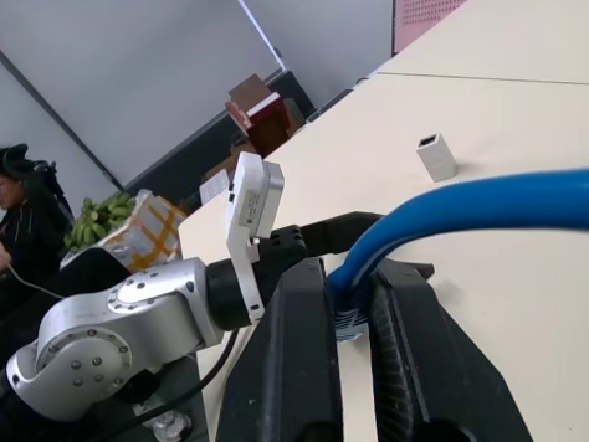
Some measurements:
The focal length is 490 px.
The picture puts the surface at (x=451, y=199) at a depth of 6 cm.
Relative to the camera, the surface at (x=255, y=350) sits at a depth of 7 cm.
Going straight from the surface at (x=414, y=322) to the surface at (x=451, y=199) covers 2 cm.
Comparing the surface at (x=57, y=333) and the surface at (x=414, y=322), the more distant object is the surface at (x=57, y=333).
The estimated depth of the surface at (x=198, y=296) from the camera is 30 cm.
